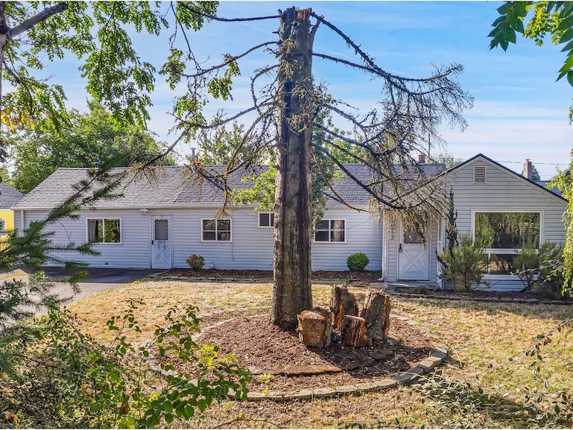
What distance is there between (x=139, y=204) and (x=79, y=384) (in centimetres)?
1354

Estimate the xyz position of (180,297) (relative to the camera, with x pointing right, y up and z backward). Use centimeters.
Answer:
(-278, -218, -1022)

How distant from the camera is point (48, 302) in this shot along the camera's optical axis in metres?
3.19

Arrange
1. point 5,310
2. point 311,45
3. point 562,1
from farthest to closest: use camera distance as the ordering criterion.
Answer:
1. point 311,45
2. point 5,310
3. point 562,1

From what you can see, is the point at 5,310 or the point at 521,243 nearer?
the point at 5,310

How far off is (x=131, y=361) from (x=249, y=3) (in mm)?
5752

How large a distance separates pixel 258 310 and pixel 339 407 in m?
4.25

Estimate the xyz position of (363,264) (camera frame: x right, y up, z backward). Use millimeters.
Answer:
(2895, -1832, -14257)

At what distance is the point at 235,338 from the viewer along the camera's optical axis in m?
6.06

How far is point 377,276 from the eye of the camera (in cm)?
1360

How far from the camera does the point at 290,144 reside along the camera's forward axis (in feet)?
20.3

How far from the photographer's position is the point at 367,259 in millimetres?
14332

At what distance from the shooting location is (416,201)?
7641 millimetres

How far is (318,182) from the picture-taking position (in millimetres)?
12323

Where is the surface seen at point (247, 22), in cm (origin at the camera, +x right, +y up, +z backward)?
(-65, 320, -642)

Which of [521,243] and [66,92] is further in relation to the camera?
[521,243]

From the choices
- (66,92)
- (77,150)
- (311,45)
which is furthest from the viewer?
(77,150)

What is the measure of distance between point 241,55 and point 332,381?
17.0ft

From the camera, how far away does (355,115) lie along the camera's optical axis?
6.01 meters

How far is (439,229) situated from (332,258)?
4432mm

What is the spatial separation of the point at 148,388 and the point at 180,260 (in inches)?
462

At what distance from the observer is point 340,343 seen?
5.74 m
